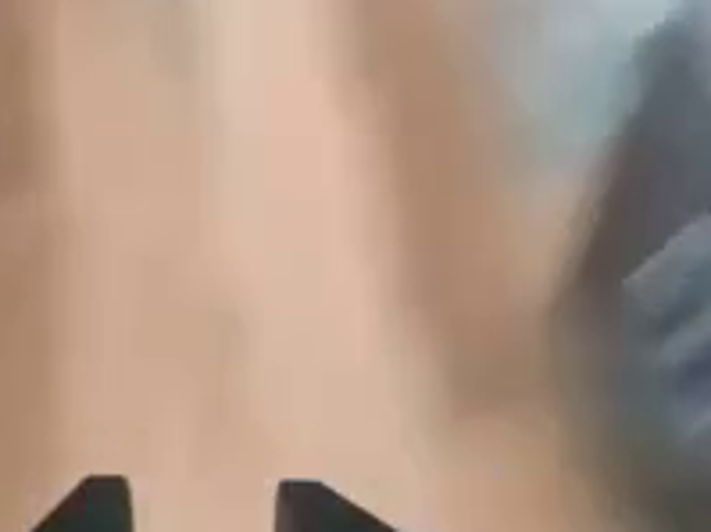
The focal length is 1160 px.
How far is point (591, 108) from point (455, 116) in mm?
40

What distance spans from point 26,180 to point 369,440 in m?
0.124

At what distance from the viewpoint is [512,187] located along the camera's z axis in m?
0.365

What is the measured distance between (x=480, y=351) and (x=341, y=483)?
0.058m

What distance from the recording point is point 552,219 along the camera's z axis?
35.9 cm

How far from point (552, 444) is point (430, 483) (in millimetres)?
35

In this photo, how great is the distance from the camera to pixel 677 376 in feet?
1.074

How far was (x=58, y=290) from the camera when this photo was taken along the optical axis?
0.308m

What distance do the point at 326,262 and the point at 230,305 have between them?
32mm

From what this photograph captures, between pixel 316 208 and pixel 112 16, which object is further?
pixel 112 16

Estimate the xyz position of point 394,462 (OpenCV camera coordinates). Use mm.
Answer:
(9, 49, 297)

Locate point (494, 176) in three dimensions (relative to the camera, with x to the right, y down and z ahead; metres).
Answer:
(0.039, -0.026, 0.366)

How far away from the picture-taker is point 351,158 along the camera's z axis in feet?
1.182

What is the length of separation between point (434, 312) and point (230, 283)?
56 mm

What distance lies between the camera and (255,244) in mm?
332

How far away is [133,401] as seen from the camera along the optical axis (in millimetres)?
292

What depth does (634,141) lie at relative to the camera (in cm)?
29.5

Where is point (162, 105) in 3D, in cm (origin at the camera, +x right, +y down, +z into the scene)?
(-6.0, -5.0, 35.9)

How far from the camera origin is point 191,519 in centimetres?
27.5
